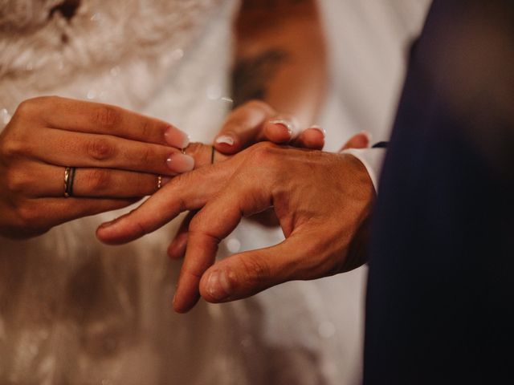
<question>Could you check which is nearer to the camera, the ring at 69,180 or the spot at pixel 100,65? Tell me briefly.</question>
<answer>That's the ring at 69,180.</answer>
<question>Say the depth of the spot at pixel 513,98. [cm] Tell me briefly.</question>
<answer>Somewhere near 24.9 centimetres.</answer>
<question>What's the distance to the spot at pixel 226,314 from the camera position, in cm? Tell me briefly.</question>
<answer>Approximately 43.1 centimetres.</answer>
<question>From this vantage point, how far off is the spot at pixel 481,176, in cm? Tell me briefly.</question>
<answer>It's about 25.7 centimetres away.</answer>
